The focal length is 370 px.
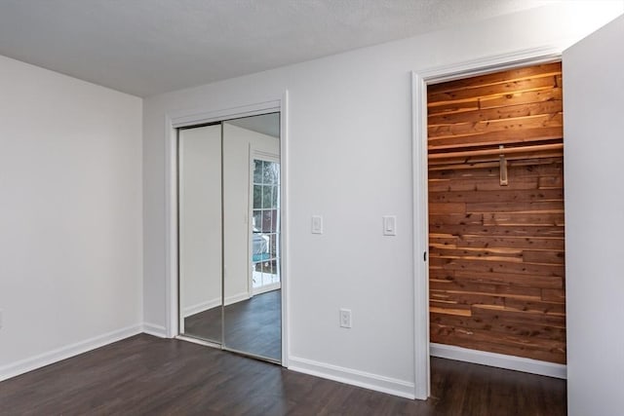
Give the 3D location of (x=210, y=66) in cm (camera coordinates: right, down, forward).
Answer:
(-80, -111, 290)

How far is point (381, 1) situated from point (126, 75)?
222cm

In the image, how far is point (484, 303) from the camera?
300cm

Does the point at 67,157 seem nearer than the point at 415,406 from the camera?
No

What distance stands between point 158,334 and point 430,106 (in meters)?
3.30

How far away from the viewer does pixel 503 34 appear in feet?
7.13

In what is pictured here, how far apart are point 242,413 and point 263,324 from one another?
120 centimetres

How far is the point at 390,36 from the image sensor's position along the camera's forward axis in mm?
2416

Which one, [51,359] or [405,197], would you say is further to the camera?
[51,359]

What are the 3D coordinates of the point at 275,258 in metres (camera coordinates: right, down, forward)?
(-0.31, 0.43, 3.13)

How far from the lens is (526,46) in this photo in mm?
2113

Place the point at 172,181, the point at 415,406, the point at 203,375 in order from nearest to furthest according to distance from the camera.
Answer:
the point at 415,406 < the point at 203,375 < the point at 172,181

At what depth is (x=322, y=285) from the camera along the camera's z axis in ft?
9.03

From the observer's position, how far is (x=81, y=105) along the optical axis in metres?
3.23

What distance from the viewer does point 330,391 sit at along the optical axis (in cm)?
250

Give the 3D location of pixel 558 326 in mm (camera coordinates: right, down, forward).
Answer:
(1827, 883, 2742)

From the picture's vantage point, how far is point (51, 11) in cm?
205

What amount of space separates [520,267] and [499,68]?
153 cm

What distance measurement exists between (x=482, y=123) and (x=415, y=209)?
1.11 metres

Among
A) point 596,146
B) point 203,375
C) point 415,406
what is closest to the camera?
point 596,146

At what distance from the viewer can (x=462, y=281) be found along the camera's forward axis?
307 centimetres

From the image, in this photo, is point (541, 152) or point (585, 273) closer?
point (585, 273)

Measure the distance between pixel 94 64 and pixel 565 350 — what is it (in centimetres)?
415
